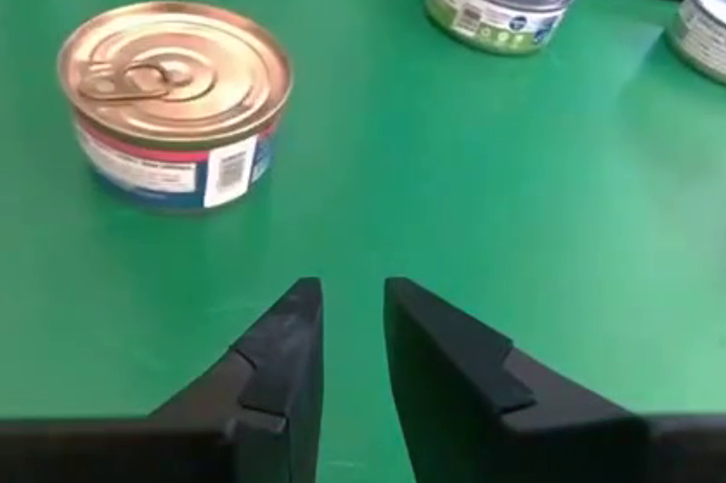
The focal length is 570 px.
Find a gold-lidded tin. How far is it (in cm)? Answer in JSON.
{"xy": [177, 106], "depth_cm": 19.5}
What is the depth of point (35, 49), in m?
0.271
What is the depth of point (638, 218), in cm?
26.0
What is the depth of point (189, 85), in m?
0.201
